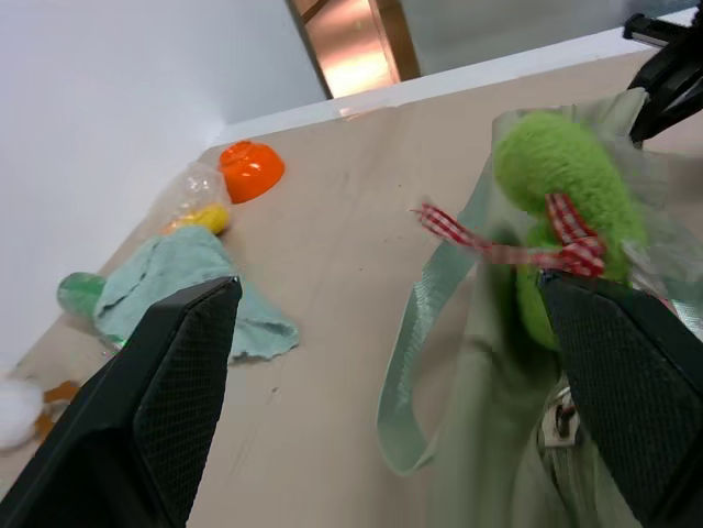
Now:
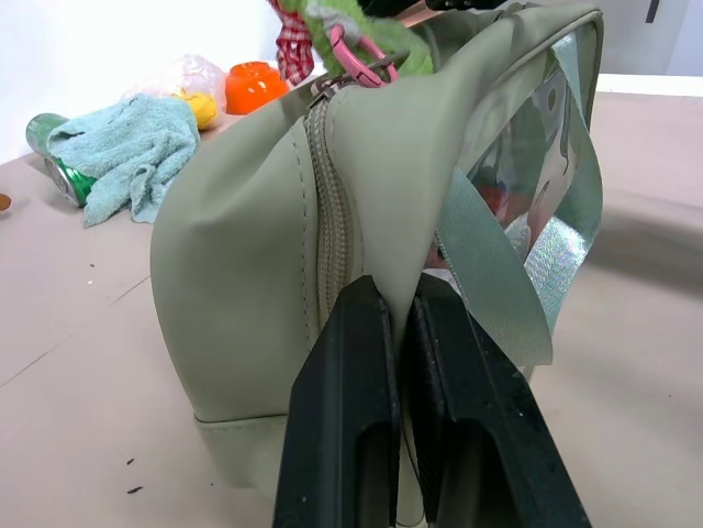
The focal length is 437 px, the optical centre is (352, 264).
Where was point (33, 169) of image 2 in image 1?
[74, 331]
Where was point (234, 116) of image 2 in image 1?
[242, 204]
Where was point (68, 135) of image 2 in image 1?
[112, 306]
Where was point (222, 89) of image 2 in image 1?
[224, 189]
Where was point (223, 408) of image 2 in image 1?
out of view
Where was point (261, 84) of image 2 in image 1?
[254, 165]
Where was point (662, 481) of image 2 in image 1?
out of view
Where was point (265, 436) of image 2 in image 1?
out of view
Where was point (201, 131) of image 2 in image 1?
[217, 236]
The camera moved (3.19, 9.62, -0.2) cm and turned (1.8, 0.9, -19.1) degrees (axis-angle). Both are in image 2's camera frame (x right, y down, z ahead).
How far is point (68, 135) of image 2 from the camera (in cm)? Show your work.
Match in image 1: (112, 306)
Lens distortion: small
Corrected for the turn = (112, 306) rotated by (-1.8, -0.9, 19.1) degrees = (100, 237)
Disparity in y = 237 - 135 = 102 px
Pixels from centre = 237 - 264 = -27 px
Depth = (focal length * move down - pixels from centre * move ahead) / disparity = (437 * 9.62 - (-27) * (-0.2)) / 102 = (4203.94 - 5.4) / 102 = 4198.54 / 102 = 41.2 cm
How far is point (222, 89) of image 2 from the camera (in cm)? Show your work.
Match in image 1: (224, 189)
Lens distortion: small
Corrected for the turn = (224, 189) rotated by (-1.8, -0.9, 19.1) degrees = (247, 164)
Disparity in y = 164 - 89 = 75 px
Pixels from centre = 164 - 264 = -100 px
Depth = (focal length * move down - pixels from centre * move ahead) / disparity = (437 * 9.62 - (-100) * (-0.2)) / 75 = (4203.94 - 20) / 75 = 4183.94 / 75 = 55.8 cm
